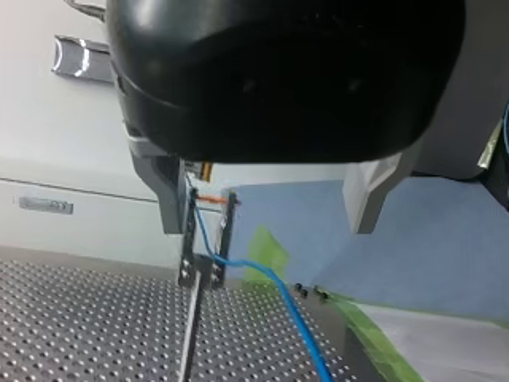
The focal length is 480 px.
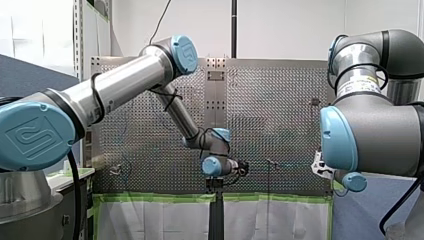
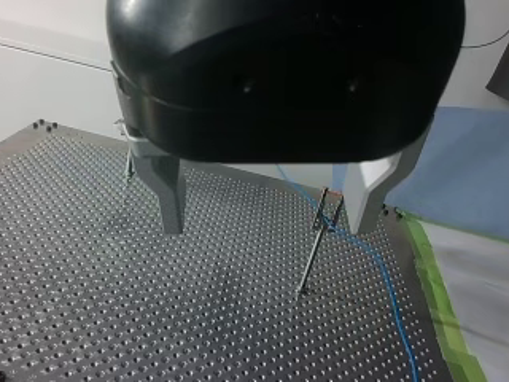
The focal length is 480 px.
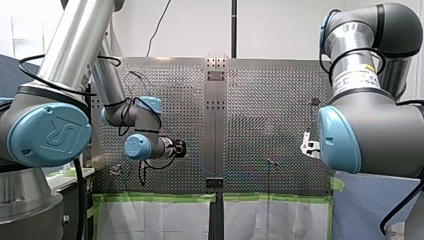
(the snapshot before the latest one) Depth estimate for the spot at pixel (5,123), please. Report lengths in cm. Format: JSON {"result_cm": 152.3}
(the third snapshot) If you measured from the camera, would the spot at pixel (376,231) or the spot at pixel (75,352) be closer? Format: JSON {"result": "spot at pixel (75,352)"}
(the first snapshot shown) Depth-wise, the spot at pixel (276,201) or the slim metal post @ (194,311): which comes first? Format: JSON {"result": "slim metal post @ (194,311)"}
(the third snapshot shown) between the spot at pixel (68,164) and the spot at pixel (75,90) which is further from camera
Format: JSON {"result": "spot at pixel (75,90)"}
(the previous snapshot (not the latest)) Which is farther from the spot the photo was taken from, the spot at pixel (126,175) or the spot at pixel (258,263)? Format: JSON {"result": "spot at pixel (126,175)"}
